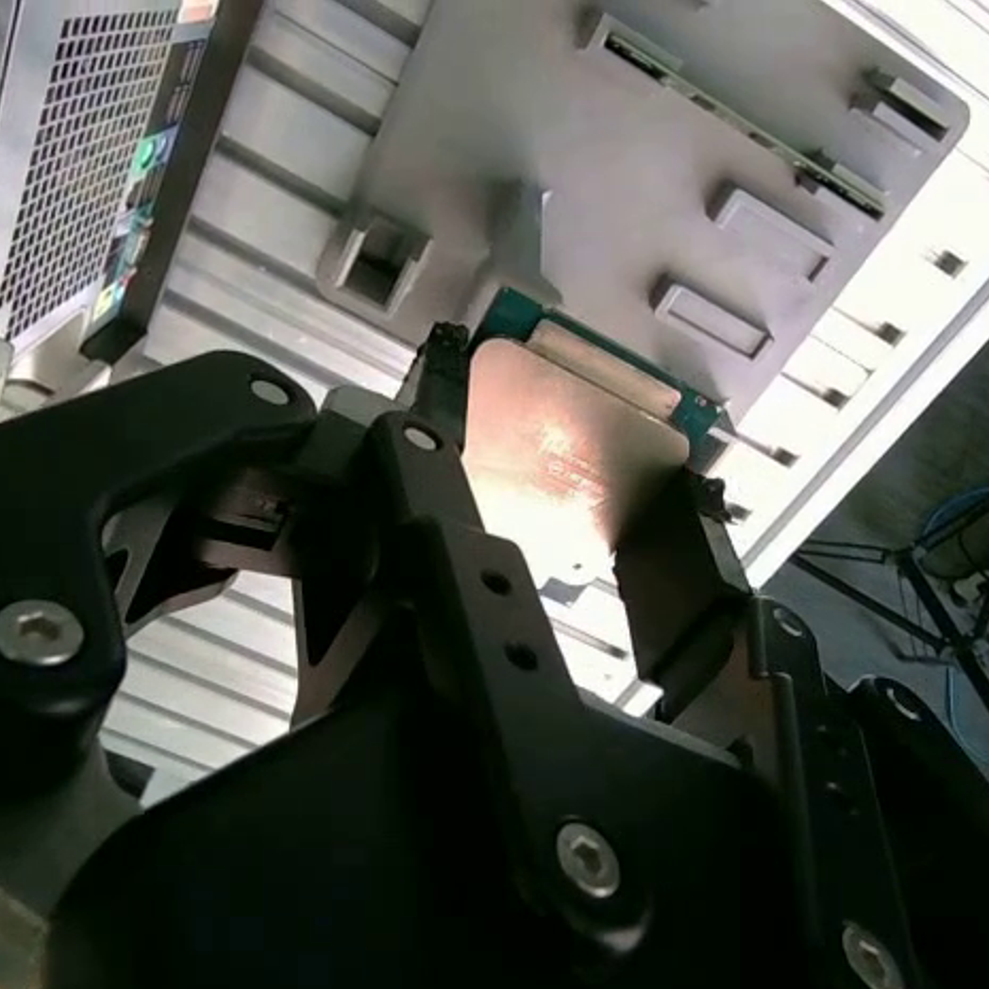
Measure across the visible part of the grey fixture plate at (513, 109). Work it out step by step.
Physical size ~ 22.4 cm
Opposite edges: (386, 117), (884, 232)
Size in the image = sqrt((884 - 386)**2 + (232 - 117)**2) = 511 px
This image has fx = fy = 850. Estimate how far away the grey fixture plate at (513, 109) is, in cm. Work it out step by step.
Distance from the camera = focal length * physical size / size in the image = 850 * 22.4 / 511 = 37.3 cm
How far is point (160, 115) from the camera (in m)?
0.326
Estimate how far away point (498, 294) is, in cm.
13.7
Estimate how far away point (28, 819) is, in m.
0.062
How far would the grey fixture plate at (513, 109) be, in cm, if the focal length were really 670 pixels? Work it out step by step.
Distance from the camera = focal length * physical size / size in the image = 670 * 22.4 / 511 = 29.4 cm
